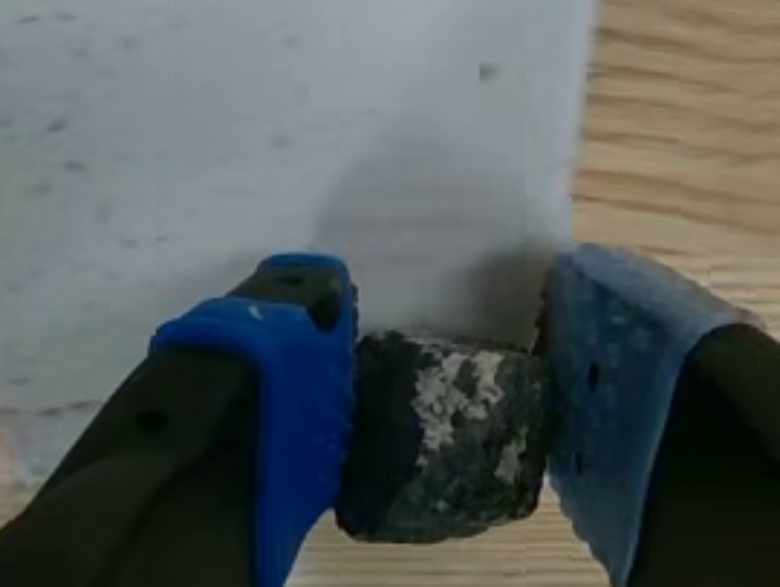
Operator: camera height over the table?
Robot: 4.4 inches
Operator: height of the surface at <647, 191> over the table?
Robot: 0.0 inches
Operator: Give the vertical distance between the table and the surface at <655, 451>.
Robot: 0.8 inches
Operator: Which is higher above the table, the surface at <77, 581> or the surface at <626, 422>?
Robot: the surface at <77, 581>
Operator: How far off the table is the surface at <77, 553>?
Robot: 1.9 inches
